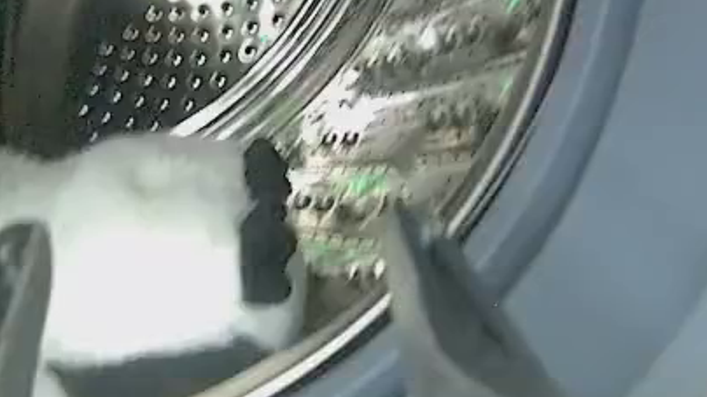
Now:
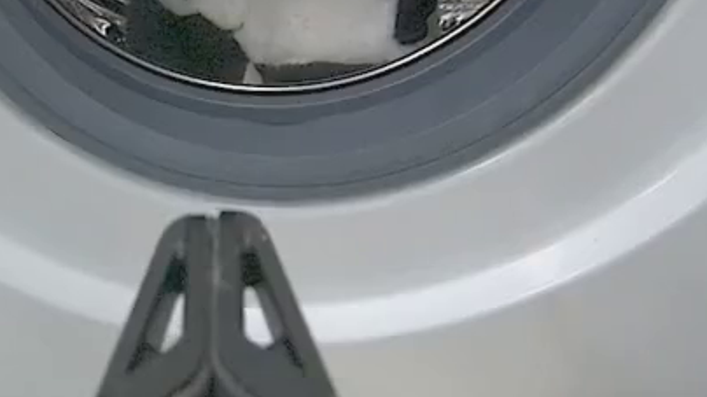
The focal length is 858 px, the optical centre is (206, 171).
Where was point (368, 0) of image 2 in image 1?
[198, 249]
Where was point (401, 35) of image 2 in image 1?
[256, 297]
